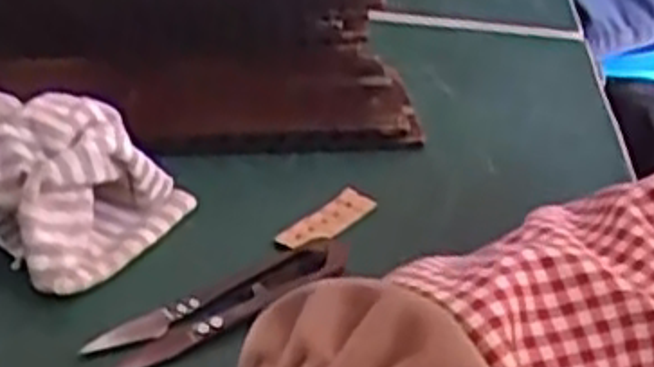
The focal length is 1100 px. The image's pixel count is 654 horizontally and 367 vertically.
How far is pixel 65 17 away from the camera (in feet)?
1.600

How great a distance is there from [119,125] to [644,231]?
0.685 ft

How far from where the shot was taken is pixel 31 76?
0.490 m

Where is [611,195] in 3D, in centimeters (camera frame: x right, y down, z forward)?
(8.3, 0.3, 31.8)

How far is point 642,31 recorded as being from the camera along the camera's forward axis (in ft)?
4.057

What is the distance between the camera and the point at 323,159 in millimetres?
477

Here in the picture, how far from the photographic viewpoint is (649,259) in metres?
0.290

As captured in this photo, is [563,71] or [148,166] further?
[563,71]

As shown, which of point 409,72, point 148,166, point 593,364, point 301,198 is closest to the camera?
point 593,364

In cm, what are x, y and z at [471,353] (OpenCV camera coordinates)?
(3.2, 3.8, 24.6)

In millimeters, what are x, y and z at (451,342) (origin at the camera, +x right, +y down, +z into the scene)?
(28, 36, 245)

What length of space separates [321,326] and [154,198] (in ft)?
0.610

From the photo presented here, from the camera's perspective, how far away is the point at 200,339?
1.202 ft

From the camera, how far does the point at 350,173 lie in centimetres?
48.0

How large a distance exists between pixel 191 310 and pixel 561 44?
0.299 m

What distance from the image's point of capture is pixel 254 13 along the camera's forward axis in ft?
1.698

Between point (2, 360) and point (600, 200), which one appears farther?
point (2, 360)

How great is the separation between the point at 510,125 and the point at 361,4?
91mm

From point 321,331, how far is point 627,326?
0.261 feet

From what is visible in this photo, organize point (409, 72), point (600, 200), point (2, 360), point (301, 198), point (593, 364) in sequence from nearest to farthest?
point (593, 364), point (600, 200), point (2, 360), point (301, 198), point (409, 72)

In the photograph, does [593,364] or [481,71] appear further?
[481,71]

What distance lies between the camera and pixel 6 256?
400 millimetres

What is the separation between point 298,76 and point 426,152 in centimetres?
7.5
